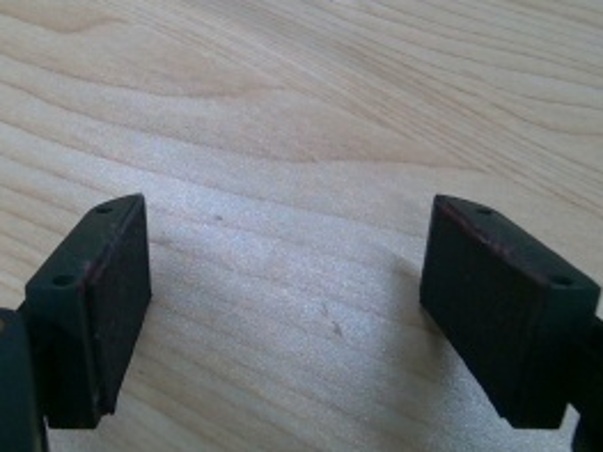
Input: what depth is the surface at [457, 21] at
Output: 15.4 cm
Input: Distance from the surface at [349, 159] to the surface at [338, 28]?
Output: 4.7 cm
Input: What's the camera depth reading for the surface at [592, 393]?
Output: 6.8 cm
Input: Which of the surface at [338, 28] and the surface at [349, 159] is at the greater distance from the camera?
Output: the surface at [338, 28]
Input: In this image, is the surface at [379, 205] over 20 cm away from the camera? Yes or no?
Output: no
